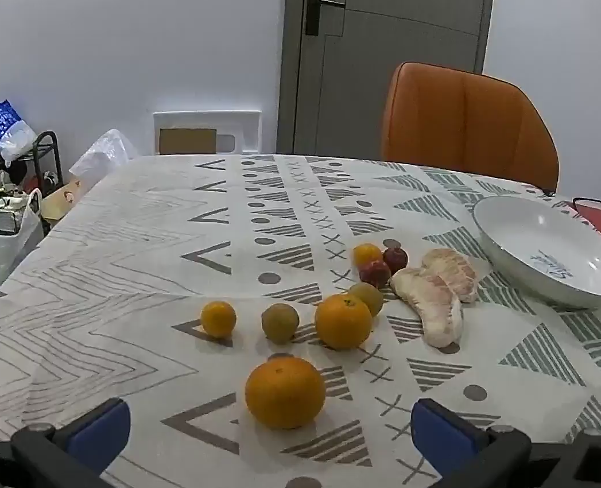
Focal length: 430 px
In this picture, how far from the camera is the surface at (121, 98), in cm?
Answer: 167.4
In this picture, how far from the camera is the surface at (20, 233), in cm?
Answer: 142.3
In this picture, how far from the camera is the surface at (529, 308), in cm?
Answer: 35.4
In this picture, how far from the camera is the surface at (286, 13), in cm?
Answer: 158.3
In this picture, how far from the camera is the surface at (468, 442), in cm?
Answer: 9.4
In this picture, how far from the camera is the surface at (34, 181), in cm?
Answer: 162.9
